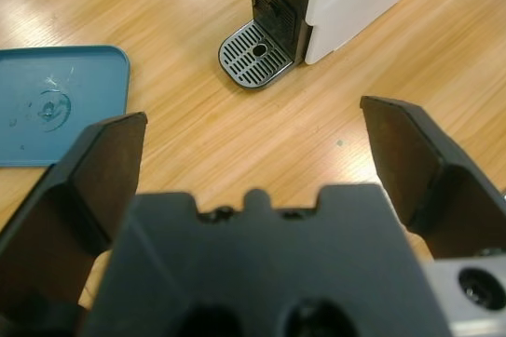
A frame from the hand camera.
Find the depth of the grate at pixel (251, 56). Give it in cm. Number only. 36.0
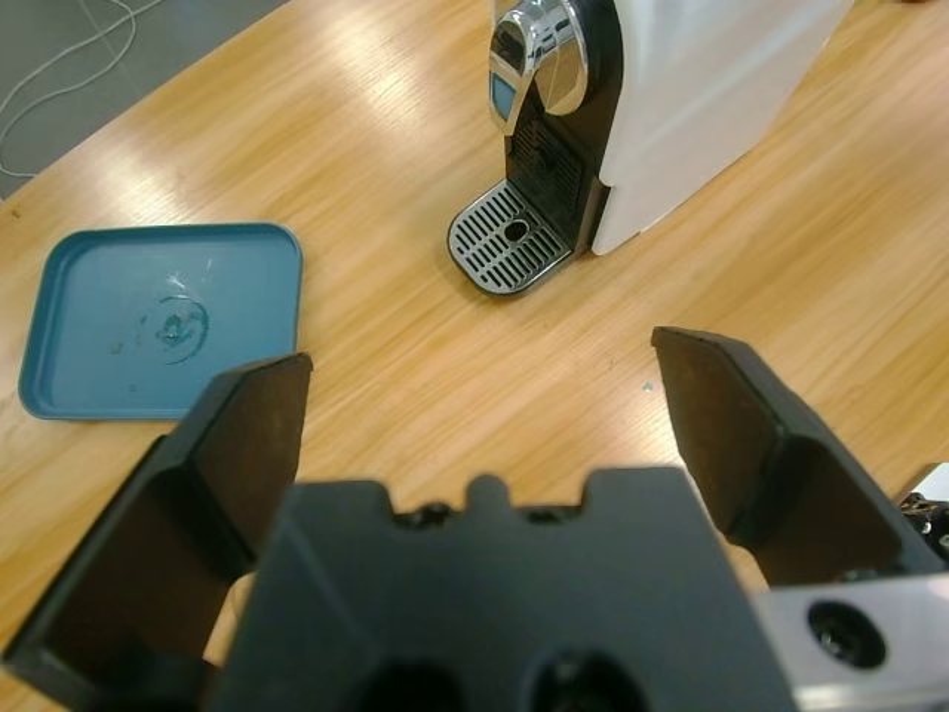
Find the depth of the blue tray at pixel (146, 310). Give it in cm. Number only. 37.8
